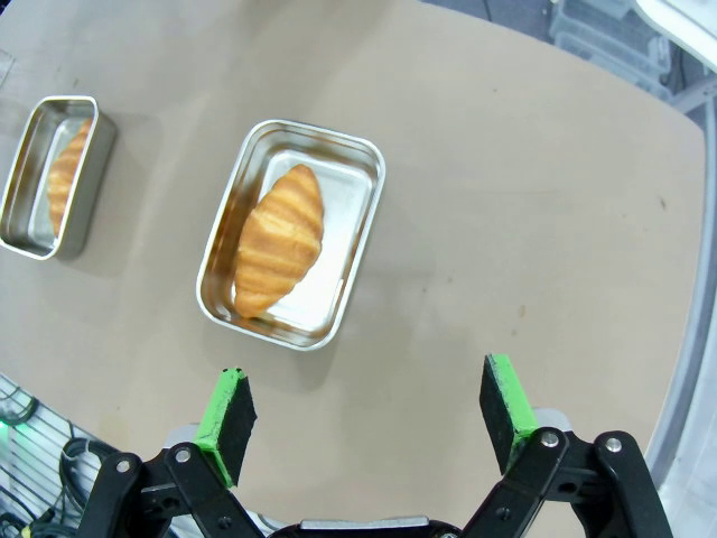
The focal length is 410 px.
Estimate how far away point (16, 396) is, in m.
1.273
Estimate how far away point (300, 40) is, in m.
0.394
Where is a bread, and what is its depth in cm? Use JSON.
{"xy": [282, 232], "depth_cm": 33.6}
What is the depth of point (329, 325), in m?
0.366
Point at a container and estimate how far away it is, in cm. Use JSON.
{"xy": [347, 163], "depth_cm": 38.2}
